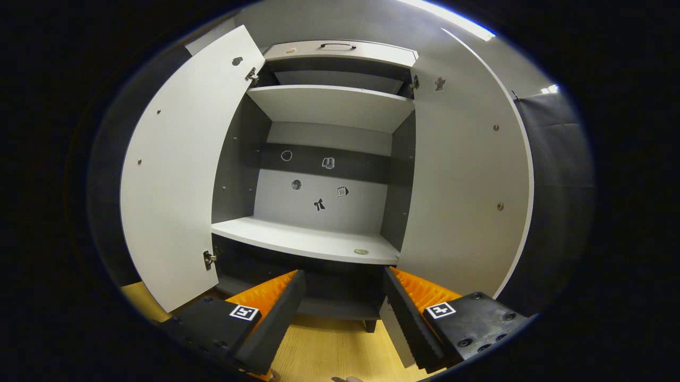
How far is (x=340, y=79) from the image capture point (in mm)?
482

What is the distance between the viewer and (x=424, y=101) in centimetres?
29.2

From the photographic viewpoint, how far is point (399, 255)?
13.28 inches

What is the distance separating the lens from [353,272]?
58.5 cm

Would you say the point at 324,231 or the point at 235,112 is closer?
the point at 235,112

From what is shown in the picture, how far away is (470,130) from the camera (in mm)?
164

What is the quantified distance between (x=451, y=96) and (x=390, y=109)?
0.786 feet

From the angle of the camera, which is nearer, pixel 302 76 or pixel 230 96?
pixel 230 96

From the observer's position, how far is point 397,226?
0.435m

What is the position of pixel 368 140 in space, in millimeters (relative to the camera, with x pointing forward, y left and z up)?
(582, -100, 224)

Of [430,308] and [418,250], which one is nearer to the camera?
[430,308]

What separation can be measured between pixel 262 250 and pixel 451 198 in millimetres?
634

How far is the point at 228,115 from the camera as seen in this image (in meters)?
0.318

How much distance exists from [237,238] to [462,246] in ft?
1.455

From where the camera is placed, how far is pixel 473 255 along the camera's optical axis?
0.140 metres

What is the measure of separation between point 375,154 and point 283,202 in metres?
0.382

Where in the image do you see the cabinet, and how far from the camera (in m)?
(318, 239), 0.450 m

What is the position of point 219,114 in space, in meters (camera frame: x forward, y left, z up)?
(0.284, 0.289, 0.218)
